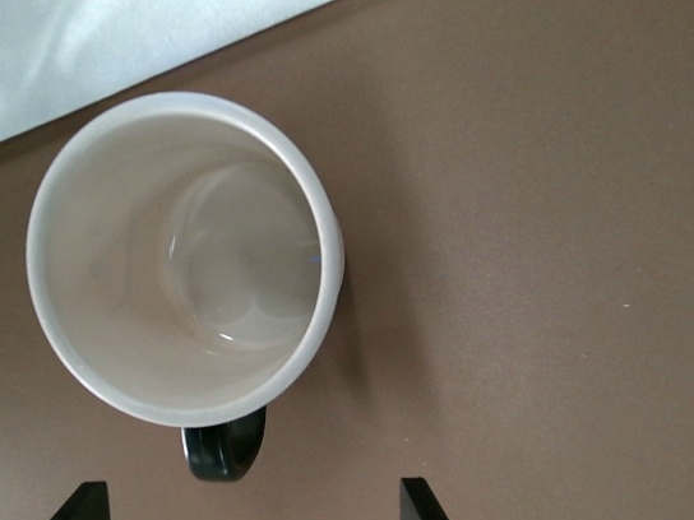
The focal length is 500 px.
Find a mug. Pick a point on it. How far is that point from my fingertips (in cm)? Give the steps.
Where the fingertips would meet: pixel (256, 486), depth ≈ 16.4 cm
Mug: pixel (185, 256), depth ≈ 22.8 cm
Forward = object depth - fingertip depth = 22.8 - 16.4 = 6.4 cm
Right of the fingertips ≈ -3.7 cm
Down from the fingertips ≈ -8.3 cm
Total distance = sqrt(forward^2 + right^2 + down^2) = sqrt(6.4^2 + (-3.7)^2 + (-8.3)^2) = 11.1 cm
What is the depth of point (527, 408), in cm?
20.9
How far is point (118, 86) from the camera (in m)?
0.224
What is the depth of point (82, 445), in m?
0.250
